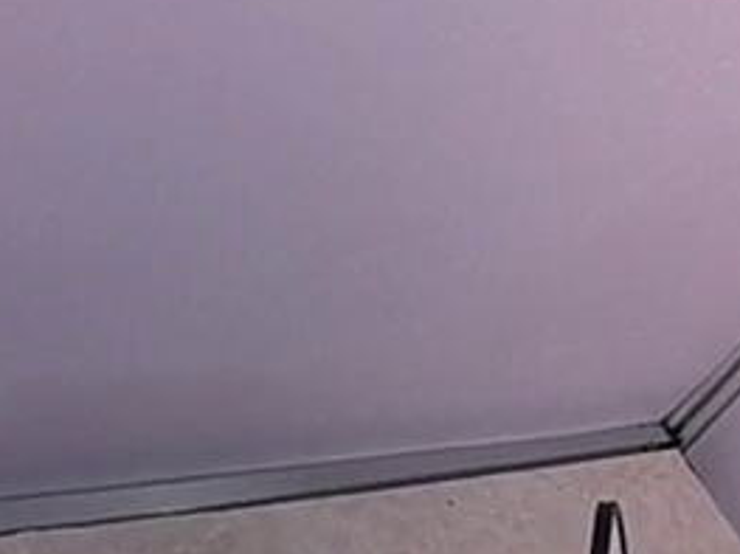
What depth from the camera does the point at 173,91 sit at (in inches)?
14.95

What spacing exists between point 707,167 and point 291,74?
333mm

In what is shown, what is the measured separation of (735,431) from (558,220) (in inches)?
17.81

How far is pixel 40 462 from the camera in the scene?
50.0cm

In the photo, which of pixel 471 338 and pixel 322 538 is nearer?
pixel 322 538

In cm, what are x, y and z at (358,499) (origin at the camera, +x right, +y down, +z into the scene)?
(-0.7, 14.1, 62.1)

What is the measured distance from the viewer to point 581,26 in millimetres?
471

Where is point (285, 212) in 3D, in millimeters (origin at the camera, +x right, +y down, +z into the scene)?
(-39, -30, 464)

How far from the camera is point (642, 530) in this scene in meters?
0.76

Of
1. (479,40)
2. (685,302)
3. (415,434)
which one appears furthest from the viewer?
(685,302)

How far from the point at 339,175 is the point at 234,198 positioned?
0.174 feet

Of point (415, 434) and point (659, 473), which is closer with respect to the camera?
point (415, 434)

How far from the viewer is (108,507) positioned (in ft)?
1.71

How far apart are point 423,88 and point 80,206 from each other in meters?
0.16

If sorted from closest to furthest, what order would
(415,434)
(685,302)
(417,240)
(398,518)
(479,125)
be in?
(479,125)
(417,240)
(398,518)
(415,434)
(685,302)

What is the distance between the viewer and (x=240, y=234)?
1.501ft

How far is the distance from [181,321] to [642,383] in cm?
49.7

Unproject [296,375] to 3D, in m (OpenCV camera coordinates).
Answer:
(-0.042, 0.056, 0.562)

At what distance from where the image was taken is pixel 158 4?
34.8cm

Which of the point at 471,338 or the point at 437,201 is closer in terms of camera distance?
the point at 437,201

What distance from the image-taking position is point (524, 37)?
1.497 ft

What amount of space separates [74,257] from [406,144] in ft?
0.53

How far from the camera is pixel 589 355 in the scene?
0.74 metres
